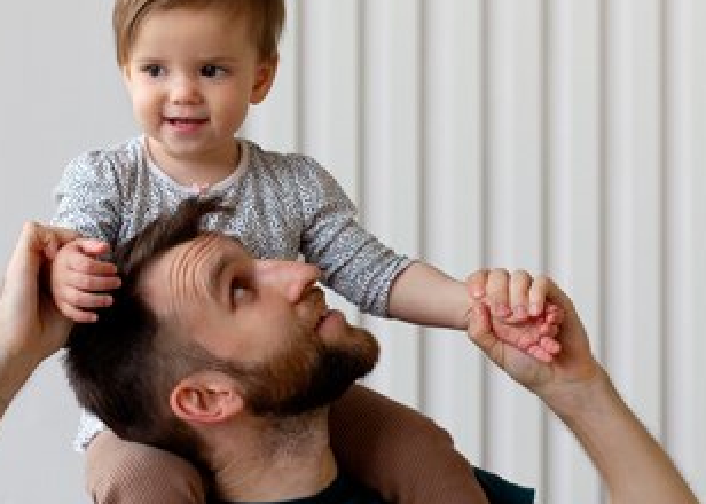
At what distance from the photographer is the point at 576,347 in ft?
6.38

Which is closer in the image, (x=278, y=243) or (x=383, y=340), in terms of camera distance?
(x=278, y=243)

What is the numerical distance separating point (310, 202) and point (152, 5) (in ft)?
0.86

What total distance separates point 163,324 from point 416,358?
1.46 m

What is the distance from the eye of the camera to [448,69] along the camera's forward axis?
327 cm

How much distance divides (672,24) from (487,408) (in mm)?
723

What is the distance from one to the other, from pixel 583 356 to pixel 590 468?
1.41 metres

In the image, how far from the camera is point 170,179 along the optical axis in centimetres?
198

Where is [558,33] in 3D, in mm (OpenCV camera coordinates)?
(336, -359, 3361)

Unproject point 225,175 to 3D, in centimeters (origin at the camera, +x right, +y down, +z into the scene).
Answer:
(-13, -8, 200)

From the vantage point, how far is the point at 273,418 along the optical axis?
1.80m

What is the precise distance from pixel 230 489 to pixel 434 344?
146 cm

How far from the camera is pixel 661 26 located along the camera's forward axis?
3412mm

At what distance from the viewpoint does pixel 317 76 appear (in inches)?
126

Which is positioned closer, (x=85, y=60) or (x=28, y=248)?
(x=28, y=248)

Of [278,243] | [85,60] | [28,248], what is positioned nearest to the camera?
[28,248]

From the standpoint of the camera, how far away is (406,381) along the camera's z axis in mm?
3226

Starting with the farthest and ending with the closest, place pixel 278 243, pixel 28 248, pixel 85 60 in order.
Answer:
pixel 85 60 → pixel 278 243 → pixel 28 248

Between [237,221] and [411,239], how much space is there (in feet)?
4.13

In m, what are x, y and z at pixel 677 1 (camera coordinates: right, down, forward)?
(0.54, -0.42, 3.43)

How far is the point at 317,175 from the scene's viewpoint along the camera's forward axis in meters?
2.07

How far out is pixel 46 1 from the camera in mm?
3111

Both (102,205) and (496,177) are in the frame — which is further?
(496,177)
